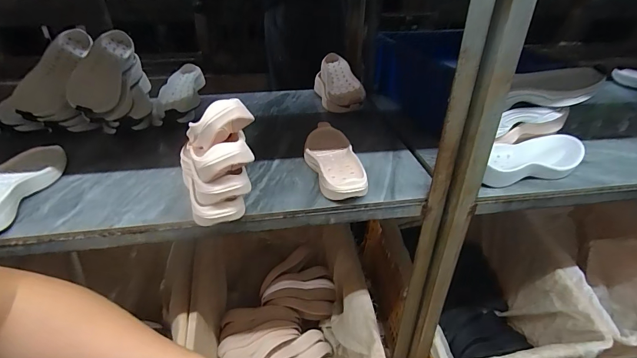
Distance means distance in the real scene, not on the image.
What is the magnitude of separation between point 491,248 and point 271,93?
3.390 ft

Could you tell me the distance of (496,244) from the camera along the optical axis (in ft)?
4.525

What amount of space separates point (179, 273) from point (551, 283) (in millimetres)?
1170

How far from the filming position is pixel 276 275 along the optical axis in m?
1.357

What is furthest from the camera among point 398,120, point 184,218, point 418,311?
point 398,120

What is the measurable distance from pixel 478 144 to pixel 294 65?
1231mm

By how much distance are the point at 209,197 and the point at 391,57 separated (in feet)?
2.583

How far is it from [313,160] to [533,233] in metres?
0.970

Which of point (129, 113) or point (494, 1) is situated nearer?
point (494, 1)

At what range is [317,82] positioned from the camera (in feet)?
3.735

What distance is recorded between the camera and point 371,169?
2.441 feet

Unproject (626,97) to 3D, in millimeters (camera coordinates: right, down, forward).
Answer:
(1061, -282, 1209)

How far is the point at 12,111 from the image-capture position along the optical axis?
0.831 m

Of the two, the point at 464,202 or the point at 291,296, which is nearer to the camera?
the point at 464,202

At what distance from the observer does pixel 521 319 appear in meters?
1.223

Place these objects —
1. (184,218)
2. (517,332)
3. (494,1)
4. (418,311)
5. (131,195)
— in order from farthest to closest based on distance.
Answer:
(517,332)
(418,311)
(131,195)
(184,218)
(494,1)

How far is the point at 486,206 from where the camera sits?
67.5cm

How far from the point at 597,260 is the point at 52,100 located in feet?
6.099

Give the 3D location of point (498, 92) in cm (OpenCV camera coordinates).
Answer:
(28.1, -13.5, 54.7)

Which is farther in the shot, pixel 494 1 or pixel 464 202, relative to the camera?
pixel 464 202

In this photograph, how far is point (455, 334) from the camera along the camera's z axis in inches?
46.07

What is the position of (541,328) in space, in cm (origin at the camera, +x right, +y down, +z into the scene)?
(71.7, 48.1, 113.7)

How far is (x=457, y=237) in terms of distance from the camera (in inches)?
27.81
